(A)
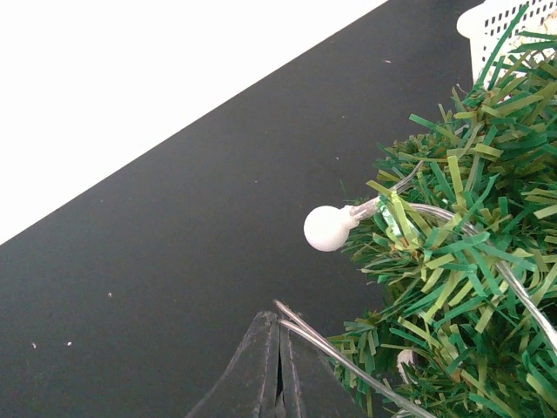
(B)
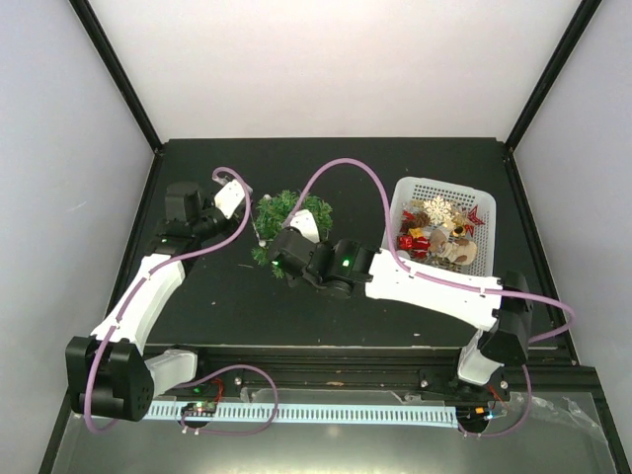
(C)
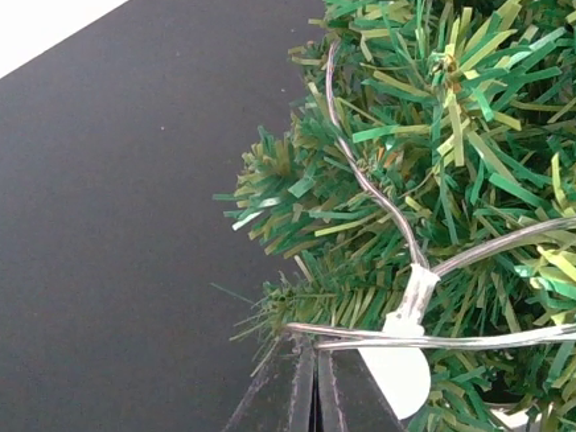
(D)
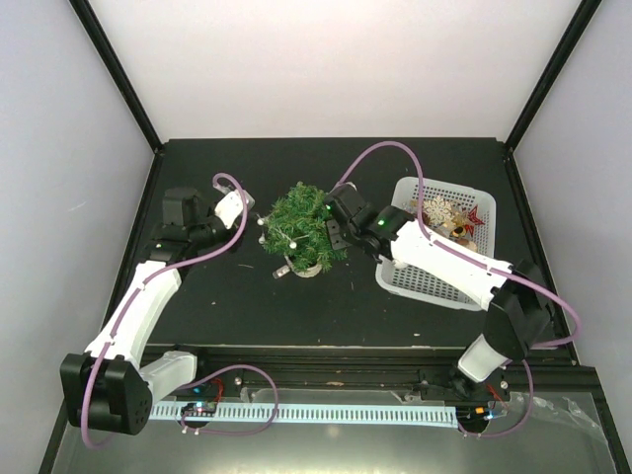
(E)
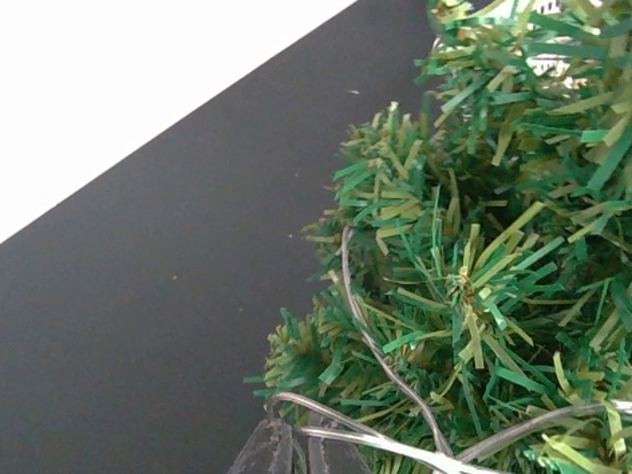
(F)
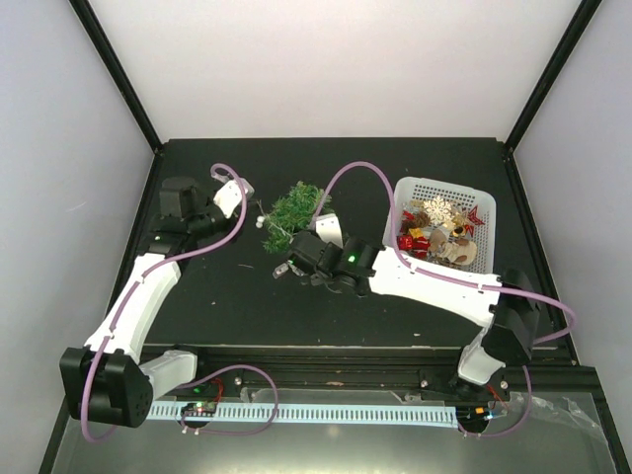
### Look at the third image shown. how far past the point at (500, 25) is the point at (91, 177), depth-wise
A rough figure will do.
~12 in

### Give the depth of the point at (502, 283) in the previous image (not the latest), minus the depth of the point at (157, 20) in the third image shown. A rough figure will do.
-16 in

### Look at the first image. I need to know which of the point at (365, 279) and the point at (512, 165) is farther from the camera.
The point at (365, 279)

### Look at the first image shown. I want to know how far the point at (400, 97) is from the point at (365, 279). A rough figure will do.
~11 in

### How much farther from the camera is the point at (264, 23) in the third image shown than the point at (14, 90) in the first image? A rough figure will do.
5 in

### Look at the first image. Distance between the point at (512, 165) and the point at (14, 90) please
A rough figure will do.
~18 in

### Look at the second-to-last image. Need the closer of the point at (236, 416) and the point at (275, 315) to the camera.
The point at (236, 416)

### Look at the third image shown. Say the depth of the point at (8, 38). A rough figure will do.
~19 in

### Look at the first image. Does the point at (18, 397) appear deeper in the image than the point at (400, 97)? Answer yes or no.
No

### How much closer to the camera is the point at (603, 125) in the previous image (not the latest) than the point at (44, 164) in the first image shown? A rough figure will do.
13 in

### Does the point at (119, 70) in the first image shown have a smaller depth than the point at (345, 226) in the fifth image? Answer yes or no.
No

